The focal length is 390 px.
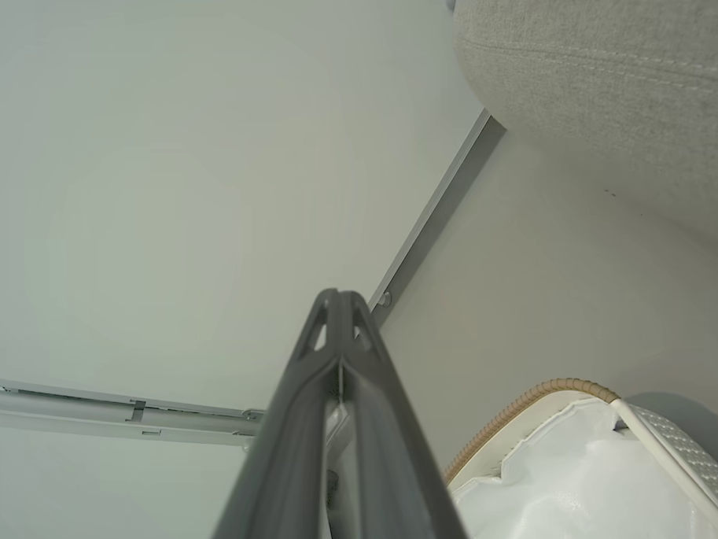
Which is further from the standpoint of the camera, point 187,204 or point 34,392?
point 34,392

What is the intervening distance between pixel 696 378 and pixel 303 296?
0.597 metres

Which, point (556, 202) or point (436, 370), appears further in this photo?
point (436, 370)

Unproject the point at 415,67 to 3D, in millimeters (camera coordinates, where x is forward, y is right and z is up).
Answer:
(597, 87, 312)

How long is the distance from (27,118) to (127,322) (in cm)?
38.8

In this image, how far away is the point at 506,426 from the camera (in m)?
0.401

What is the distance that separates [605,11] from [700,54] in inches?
2.31

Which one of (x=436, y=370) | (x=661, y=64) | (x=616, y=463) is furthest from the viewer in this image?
(x=436, y=370)

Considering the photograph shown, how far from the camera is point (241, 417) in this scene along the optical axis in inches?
35.94

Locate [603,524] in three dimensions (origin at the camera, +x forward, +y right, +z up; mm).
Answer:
(372, 232, -242)

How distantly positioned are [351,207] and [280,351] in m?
0.370

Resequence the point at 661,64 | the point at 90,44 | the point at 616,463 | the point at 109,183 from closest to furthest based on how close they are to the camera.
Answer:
1. the point at 661,64
2. the point at 616,463
3. the point at 90,44
4. the point at 109,183

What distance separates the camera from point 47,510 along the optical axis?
21.84 inches

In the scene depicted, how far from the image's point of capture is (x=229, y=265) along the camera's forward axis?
70.5 cm

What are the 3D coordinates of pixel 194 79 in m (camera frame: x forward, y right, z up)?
(0.532, -0.237, 0.276)

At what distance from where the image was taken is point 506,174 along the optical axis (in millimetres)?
673

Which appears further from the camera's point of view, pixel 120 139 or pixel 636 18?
pixel 120 139

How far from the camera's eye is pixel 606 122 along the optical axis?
22.1 cm

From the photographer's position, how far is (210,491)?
703mm

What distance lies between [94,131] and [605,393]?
0.694 m

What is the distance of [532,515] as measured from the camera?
1.374 ft

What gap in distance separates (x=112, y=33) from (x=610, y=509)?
78.9 centimetres

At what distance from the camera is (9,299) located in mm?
615
